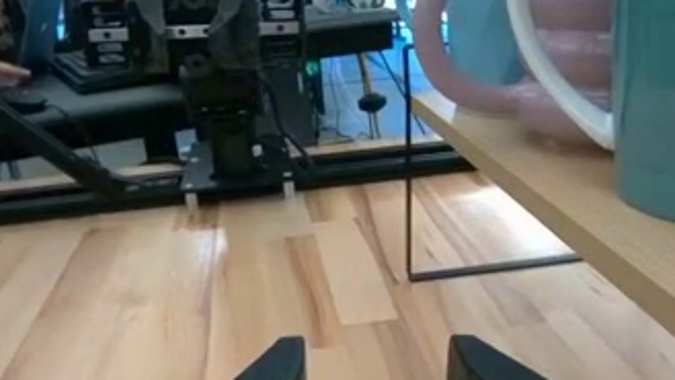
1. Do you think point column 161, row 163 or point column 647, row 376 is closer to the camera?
point column 647, row 376
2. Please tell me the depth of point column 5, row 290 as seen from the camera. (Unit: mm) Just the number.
562
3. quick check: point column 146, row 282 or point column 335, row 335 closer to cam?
point column 335, row 335
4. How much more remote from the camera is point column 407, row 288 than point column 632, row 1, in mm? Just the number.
290
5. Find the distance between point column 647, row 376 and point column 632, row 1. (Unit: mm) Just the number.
251
